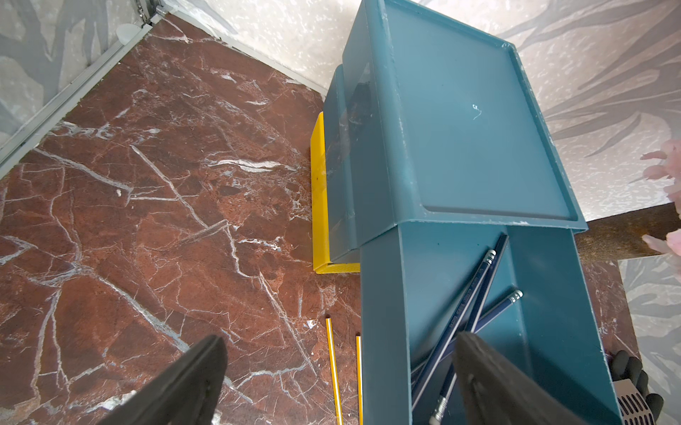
Operator: Which way should the end effector shift to line up with the navy pencil at x=448, y=334, left or right? Answer in a sentence.
Robot: The lateral correction needed for the navy pencil at x=448, y=334 is to the right.
Operator: How far forward is the navy pencil at x=448, y=334, measured from the fingertips along where the gripper points? Answer in a sentence.
Robot: Along where the gripper points, the separation between its tips and the navy pencil at x=448, y=334 is 2.9 in.
